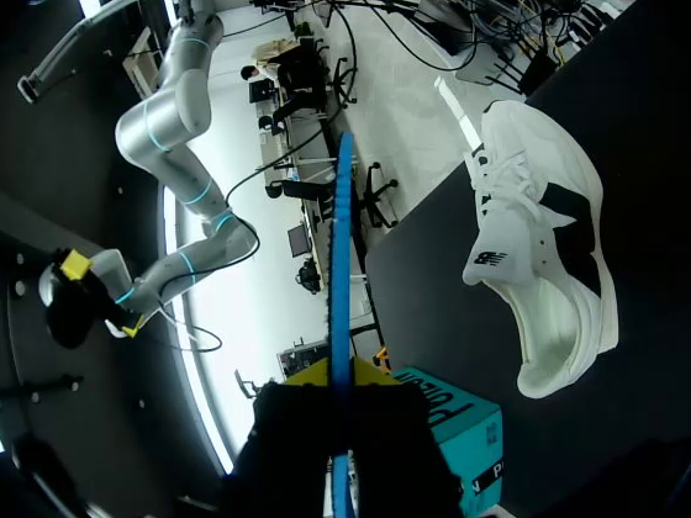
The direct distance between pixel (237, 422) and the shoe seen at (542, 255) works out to 147.1 in.
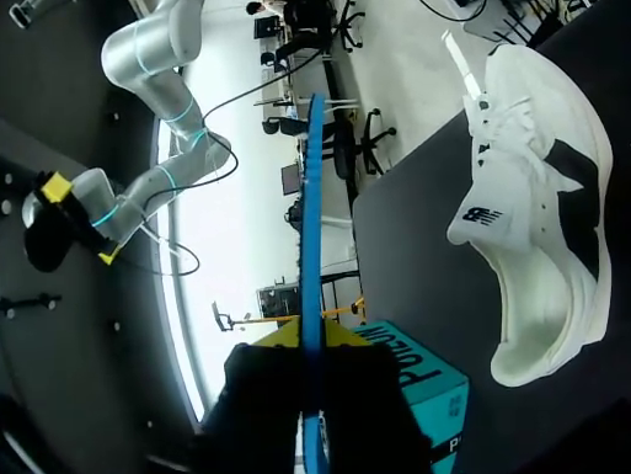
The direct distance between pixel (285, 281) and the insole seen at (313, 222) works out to 125.0 in.
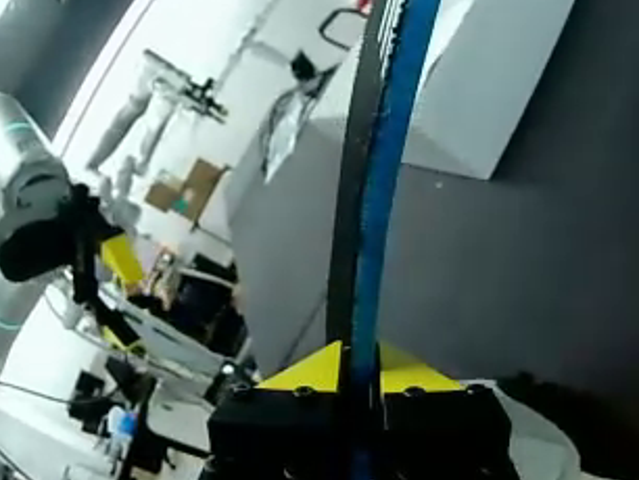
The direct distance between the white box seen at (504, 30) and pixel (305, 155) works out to 30.7 in.
